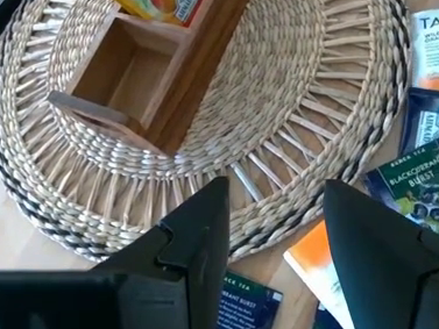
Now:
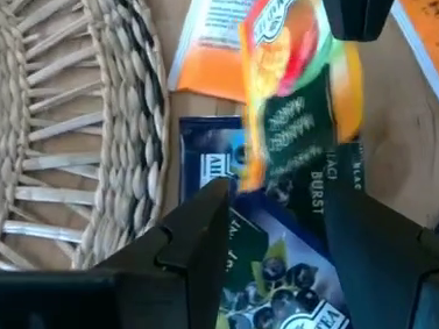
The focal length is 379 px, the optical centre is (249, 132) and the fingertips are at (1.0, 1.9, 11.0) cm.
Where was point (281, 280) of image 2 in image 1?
out of view
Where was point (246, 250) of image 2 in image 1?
out of view
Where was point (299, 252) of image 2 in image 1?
out of view
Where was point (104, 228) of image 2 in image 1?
[348, 136]
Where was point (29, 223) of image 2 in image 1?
[304, 119]
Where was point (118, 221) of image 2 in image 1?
[358, 135]
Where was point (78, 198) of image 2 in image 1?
[337, 116]
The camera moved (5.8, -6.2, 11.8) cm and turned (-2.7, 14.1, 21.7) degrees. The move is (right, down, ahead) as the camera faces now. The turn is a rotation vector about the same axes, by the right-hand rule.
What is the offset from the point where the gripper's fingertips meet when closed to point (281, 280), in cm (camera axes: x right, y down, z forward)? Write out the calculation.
Match in image 1: out of view, so can't triangulate
Depth ≈ 14.0 cm
Right of the camera = (x − centre x) × depth / focal length = (281 − 249) × 14.0 / 379 = 1.2 cm
Down from the camera = (y − centre y) × depth / focal length = (280 − 132) × 14.0 / 379 = 5.5 cm
From the fingertips = (right, down, depth) − fingertips = (1.2, 5.5, 14.0) − (1.0, 1.9, 11.0) = (0.2, 3.6, 3.0) cm
Would closing now pinch that exact spot? no
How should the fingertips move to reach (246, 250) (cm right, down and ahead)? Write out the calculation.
Match in image 1: out of view, so can't triangulate
Depth ≈ 14.4 cm
Right of the camera = (x − centre x) × depth / focal length = (246 − 249) × 14.4 / 379 = -0.1 cm
Down from the camera = (y − centre y) × depth / focal length = (250 − 132) × 14.4 / 379 = 4.5 cm
From the fingertips = (right, down, depth) − fingertips = (-0.1, 4.5, 14.4) − (1.0, 1.9, 11.0) = (-1.1, 2.6, 3.4) cm
Would closing now pinch that exact spot? no
